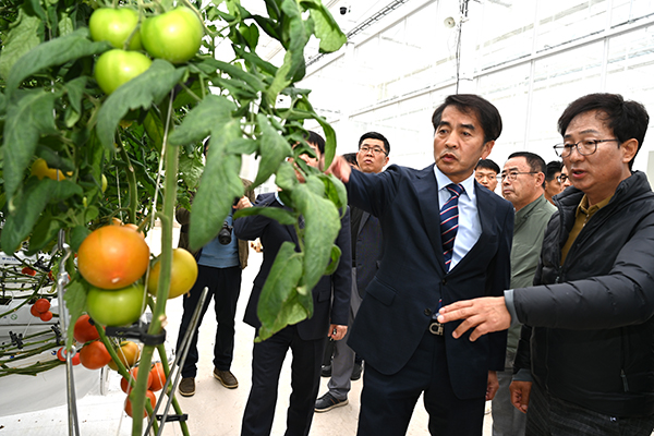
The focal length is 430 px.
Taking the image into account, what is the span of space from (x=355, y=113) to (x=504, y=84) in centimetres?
447

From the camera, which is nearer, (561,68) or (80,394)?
(80,394)

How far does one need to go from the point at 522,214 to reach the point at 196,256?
213 centimetres

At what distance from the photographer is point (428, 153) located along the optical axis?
8039mm

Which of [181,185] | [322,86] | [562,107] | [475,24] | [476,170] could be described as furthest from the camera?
[322,86]

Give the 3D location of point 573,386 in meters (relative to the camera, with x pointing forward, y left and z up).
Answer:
(1.42, -0.82, -0.56)

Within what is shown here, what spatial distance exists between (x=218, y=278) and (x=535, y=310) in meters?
2.35

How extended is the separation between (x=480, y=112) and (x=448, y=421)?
1155 millimetres

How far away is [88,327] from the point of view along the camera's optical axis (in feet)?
2.63

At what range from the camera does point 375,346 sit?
5.09 feet

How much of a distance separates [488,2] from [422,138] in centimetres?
254

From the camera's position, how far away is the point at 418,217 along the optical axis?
1568 millimetres

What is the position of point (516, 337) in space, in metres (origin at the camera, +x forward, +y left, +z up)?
(2.27, -1.00, -0.63)

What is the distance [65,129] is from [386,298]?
126 cm

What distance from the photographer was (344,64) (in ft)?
35.4

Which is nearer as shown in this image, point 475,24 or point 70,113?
point 70,113

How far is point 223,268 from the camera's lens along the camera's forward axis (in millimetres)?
3104

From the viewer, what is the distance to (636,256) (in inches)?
49.0

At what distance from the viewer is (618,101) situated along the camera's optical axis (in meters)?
1.48

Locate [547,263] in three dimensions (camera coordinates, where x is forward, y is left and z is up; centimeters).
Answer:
(170, -88, -18)

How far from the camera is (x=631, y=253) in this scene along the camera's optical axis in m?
1.26

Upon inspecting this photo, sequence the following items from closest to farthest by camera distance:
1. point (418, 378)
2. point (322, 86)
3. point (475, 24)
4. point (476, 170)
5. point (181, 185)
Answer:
point (181, 185), point (418, 378), point (476, 170), point (475, 24), point (322, 86)

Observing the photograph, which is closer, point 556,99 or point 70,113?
point 70,113
